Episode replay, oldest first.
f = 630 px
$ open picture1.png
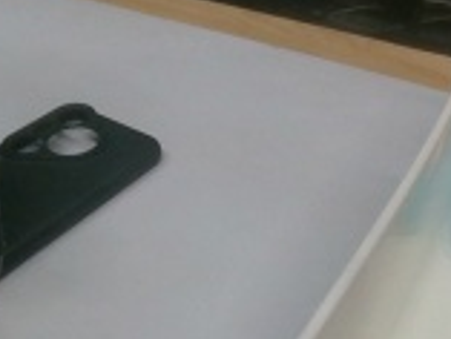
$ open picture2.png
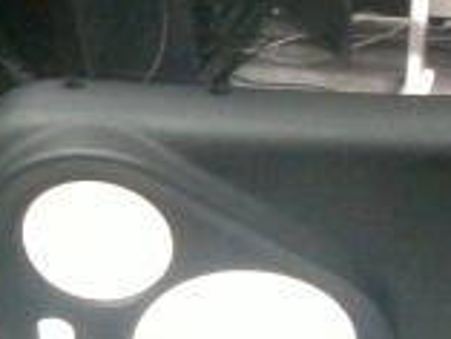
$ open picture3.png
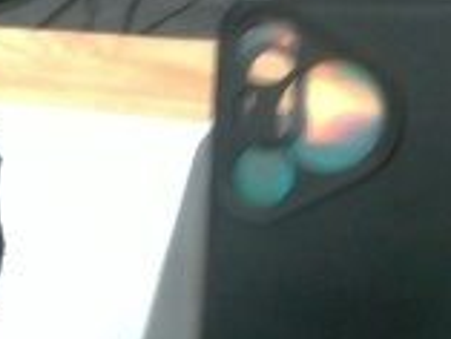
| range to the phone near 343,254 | 18 cm |
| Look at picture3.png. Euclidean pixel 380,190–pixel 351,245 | 2 cm |
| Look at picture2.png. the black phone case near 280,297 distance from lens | 8 cm |
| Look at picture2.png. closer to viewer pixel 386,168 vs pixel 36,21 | pixel 386,168 |
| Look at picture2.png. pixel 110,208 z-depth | 8 cm |
